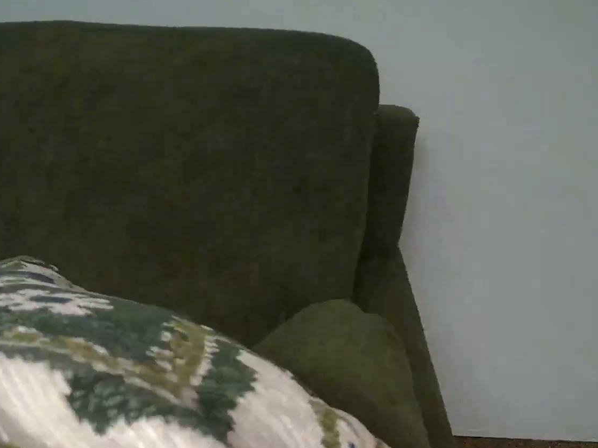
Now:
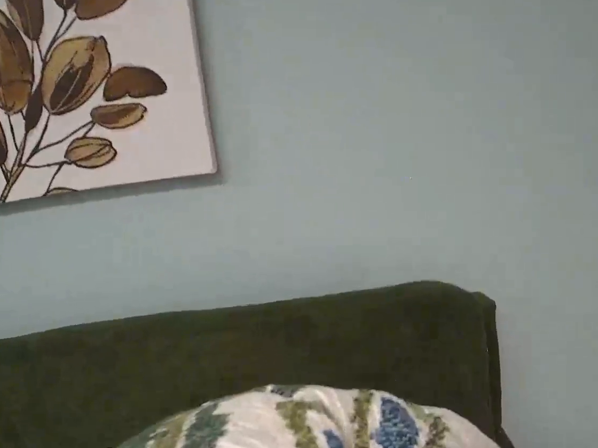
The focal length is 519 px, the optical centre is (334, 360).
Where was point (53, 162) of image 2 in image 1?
out of view
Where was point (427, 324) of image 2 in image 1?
[314, 63]
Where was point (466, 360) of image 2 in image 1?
[347, 111]
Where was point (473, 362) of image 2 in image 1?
[355, 116]
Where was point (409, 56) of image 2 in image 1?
out of view
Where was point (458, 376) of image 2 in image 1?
[335, 124]
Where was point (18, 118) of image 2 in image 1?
out of view
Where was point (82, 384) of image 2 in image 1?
out of view
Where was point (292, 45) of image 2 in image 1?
out of view
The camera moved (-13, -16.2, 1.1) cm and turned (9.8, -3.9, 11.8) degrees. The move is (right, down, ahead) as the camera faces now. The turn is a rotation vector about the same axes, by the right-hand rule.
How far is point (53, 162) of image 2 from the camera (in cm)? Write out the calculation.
Same point in image 1: out of view, so can't triangulate
Depth ≈ 67.9 cm
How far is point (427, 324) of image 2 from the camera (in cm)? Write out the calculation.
Same point in image 1: (314, 63)
Lens distortion: too large to triangulate
Depth ≈ 52.6 cm
